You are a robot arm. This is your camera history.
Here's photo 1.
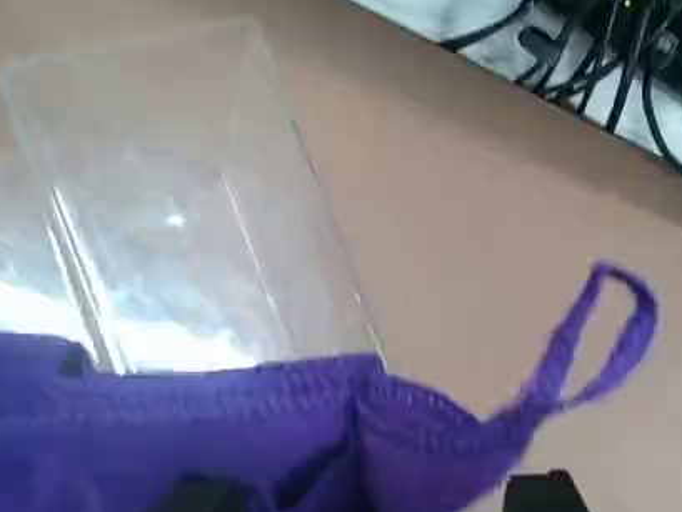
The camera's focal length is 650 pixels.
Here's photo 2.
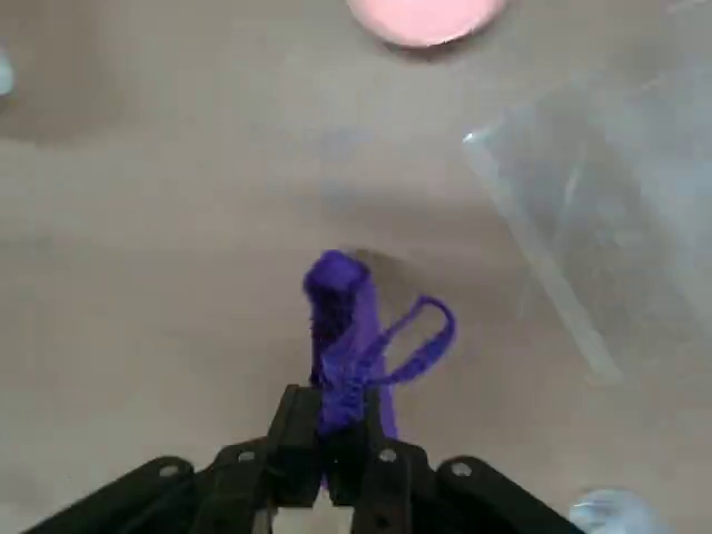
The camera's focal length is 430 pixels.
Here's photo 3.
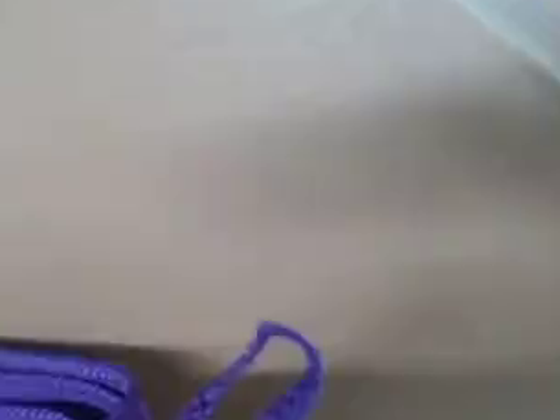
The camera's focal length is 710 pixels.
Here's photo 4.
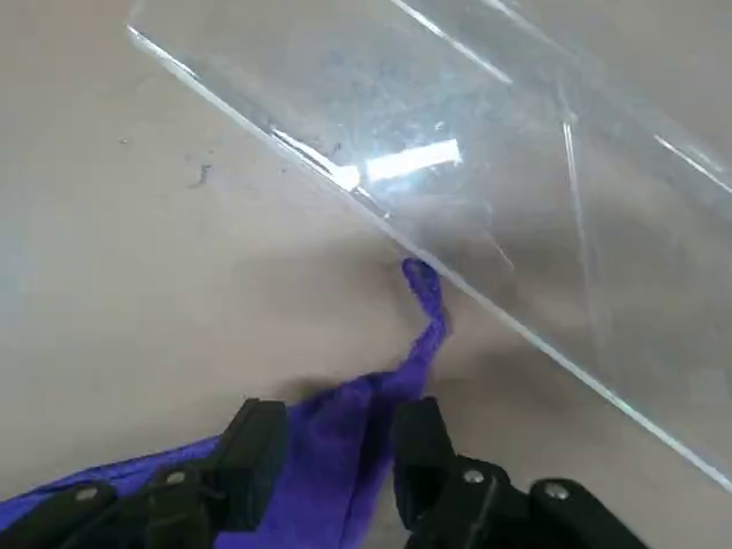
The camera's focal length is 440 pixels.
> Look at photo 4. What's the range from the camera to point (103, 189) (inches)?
7.6 inches
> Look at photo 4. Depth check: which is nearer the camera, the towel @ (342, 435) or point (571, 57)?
Point (571, 57)
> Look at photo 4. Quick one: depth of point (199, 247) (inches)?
7.5 inches
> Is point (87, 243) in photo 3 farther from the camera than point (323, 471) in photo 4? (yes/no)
Yes
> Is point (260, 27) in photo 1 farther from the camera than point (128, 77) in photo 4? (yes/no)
Yes
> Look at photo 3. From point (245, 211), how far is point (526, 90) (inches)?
3.1 inches
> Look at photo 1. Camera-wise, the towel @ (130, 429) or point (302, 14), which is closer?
The towel @ (130, 429)
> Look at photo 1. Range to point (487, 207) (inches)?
15.4 inches
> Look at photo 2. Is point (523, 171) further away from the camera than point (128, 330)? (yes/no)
No
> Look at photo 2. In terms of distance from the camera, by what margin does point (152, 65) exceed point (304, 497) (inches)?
12.7 inches
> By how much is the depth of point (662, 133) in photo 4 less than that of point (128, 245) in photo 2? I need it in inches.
12.8 inches
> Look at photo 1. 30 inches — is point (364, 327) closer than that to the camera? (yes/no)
Yes
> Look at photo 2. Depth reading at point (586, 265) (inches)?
17.1 inches
